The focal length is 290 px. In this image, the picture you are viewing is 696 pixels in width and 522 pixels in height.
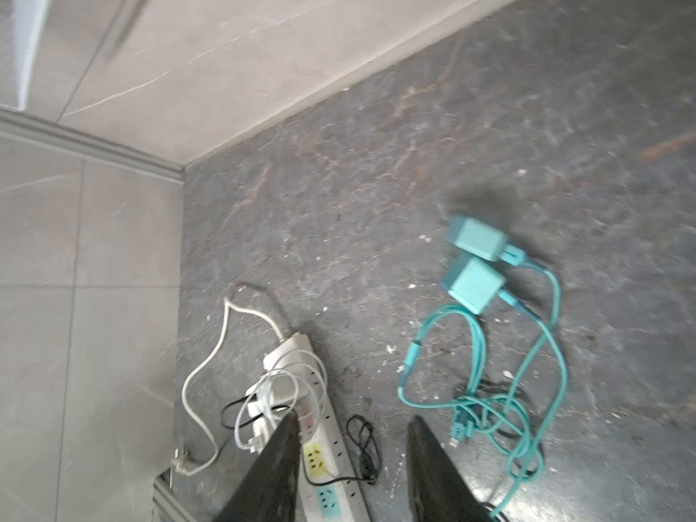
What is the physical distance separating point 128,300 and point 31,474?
341 millimetres

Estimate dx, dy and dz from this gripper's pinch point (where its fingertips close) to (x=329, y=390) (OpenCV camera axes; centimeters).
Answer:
(-2.6, 11.7, 30.8)

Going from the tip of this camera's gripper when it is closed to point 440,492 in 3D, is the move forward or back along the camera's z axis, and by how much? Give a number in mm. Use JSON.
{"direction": "back", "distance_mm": 28}

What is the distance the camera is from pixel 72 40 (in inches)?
15.39

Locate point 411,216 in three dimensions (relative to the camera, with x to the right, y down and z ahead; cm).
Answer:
(7.4, -4.9, 33.9)

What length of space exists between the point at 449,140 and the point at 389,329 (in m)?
0.212

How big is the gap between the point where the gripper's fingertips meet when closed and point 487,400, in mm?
227

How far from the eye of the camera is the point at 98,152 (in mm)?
661

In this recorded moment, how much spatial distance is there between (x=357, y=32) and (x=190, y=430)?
753 millimetres

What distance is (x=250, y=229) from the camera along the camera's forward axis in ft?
1.783

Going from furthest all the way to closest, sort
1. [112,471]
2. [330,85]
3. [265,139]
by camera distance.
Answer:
[112,471] > [265,139] > [330,85]

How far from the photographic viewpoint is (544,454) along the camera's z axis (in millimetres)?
247

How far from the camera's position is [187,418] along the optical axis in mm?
650

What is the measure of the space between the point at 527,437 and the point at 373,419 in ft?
0.554

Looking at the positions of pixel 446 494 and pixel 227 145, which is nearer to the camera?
pixel 446 494

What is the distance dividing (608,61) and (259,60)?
0.402 meters

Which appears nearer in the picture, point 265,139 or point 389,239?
point 389,239

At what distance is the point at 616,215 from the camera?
0.228 m

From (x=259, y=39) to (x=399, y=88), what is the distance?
0.638 ft

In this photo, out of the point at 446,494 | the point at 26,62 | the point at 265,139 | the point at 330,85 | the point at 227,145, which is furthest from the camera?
the point at 227,145

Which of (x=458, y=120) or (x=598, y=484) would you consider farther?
(x=458, y=120)

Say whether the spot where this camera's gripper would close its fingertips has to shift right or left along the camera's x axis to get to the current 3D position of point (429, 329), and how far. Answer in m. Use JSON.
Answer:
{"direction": "right", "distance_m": 0.088}

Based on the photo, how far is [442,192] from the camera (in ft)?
1.043

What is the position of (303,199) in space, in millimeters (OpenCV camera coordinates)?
(-69, -90, 457)

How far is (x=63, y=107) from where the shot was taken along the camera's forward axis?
1.777ft

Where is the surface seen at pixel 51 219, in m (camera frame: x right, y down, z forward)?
(-0.609, -0.082, 0.613)

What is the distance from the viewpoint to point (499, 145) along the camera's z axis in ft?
0.934
